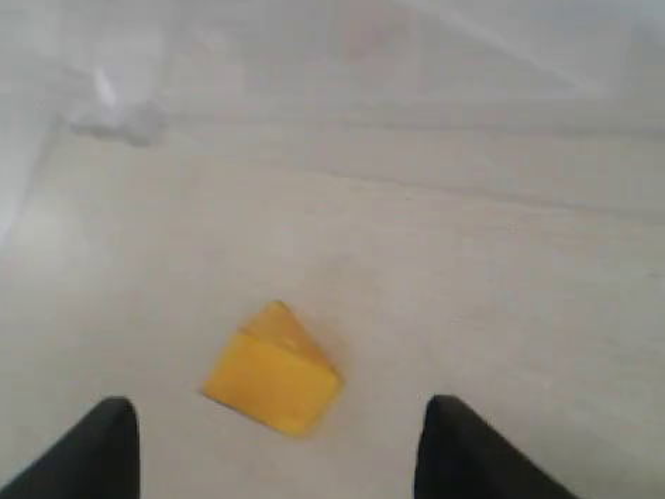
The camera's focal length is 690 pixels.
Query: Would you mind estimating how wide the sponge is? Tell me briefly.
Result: The true width of the sponge is 52 mm.
